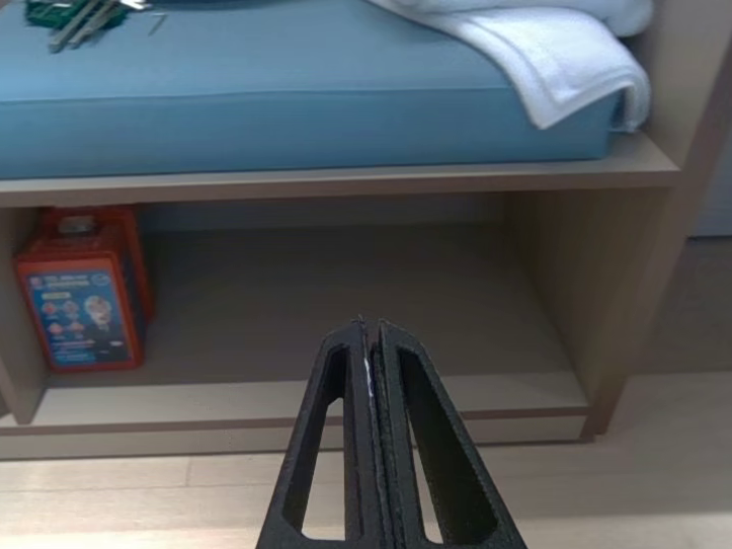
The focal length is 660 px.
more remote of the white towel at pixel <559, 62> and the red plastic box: The red plastic box
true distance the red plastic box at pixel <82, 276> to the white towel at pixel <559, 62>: 25.0 inches
